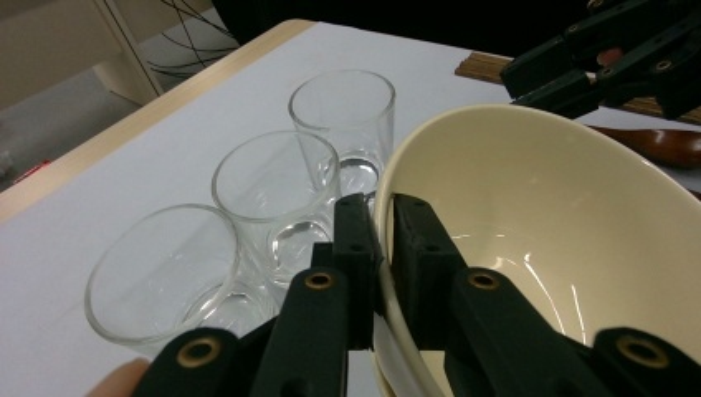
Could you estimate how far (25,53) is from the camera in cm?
122.5

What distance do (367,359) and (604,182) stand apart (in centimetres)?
15.4

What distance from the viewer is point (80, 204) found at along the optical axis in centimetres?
33.1

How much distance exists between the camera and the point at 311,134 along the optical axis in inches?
8.79

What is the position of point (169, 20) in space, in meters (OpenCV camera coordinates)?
(-0.777, -0.770, 1.535)

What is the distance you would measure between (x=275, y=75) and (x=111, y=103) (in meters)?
1.856

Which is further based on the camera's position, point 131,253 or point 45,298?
point 45,298

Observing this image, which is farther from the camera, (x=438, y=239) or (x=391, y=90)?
(x=391, y=90)

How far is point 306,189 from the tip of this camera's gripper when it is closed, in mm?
153

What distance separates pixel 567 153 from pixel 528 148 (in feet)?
0.041

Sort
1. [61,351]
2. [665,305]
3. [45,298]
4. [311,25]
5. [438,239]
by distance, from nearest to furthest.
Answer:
[438,239] → [665,305] → [61,351] → [45,298] → [311,25]

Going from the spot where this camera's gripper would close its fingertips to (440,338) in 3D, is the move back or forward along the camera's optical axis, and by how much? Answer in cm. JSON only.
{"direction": "back", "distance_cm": 3.6}

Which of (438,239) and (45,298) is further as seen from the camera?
(45,298)

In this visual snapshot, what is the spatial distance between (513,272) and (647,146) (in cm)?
22.1

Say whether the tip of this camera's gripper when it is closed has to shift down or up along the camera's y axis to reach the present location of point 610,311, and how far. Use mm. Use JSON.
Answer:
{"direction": "down", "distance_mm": 30}

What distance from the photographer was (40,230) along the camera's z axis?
314mm

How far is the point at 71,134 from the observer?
169.9 cm

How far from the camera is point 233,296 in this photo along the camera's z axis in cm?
16.9

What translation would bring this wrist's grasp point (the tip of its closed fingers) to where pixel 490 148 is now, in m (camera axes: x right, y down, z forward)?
(0.041, -0.026, 0.015)

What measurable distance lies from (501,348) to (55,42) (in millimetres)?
1732

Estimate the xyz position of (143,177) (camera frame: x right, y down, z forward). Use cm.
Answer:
(-20.1, -2.1, 34.6)

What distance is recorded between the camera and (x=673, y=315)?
98 mm

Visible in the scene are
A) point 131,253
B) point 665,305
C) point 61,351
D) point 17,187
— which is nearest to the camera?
point 665,305

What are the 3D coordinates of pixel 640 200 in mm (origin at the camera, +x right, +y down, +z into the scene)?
(91, 1, 110)

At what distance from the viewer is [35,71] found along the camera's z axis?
4.160 feet

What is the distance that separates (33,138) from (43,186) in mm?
1809

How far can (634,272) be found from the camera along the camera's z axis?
114 millimetres
